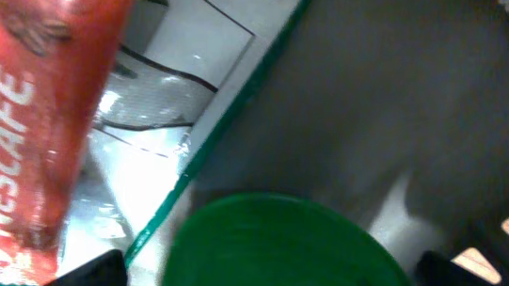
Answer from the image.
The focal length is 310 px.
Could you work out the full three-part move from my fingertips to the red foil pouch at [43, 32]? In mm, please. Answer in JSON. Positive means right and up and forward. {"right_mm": -40, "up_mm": 69, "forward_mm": -11}
